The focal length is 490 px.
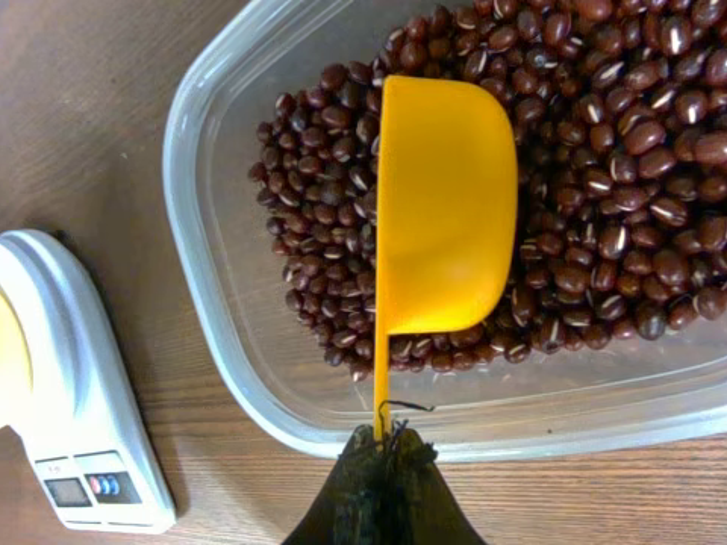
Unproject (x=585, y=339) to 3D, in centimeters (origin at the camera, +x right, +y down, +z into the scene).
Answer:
(5.5, 1.7, 11.9)

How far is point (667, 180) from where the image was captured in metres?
0.104

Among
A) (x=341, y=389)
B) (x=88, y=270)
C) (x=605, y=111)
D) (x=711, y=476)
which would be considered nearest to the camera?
(x=605, y=111)

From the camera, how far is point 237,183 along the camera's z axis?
0.161 meters

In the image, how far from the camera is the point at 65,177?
34.2 cm

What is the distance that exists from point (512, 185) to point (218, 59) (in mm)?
83

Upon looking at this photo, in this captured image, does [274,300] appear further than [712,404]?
Yes

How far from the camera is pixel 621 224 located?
4.32 inches

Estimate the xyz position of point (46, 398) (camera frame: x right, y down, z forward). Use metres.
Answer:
(-0.203, 0.081, 0.326)

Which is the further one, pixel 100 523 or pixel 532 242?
pixel 100 523

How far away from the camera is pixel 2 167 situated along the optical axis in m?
0.396

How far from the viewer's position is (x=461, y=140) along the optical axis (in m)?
0.106

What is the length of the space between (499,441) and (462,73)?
0.090m

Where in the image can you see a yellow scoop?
(441, 205)

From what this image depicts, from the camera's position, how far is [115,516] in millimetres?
348

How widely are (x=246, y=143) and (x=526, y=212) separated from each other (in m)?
0.088

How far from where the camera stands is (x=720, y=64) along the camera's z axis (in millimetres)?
93

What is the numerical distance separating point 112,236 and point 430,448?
0.969 ft

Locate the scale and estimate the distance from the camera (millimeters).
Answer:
(79, 395), 325 millimeters
